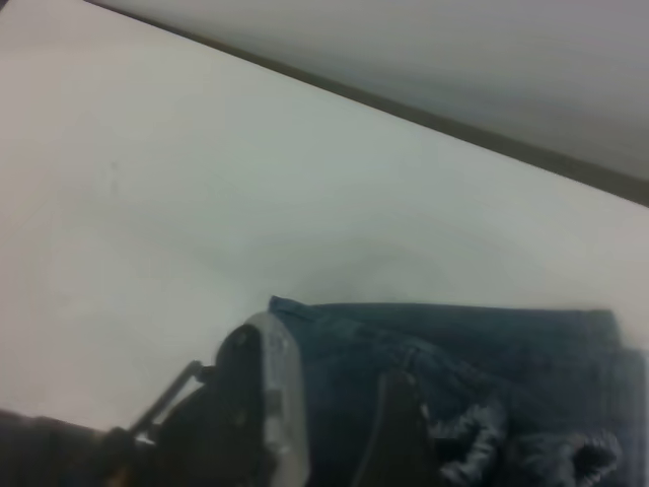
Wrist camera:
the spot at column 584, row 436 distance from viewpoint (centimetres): 37.2
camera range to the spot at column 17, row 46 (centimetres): 78.3
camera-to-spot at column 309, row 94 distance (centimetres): 56.5
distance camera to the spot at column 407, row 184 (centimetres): 49.8
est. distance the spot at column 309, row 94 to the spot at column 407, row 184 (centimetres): 13.7
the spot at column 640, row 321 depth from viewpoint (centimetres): 40.2
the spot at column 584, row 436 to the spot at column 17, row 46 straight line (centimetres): 77.0
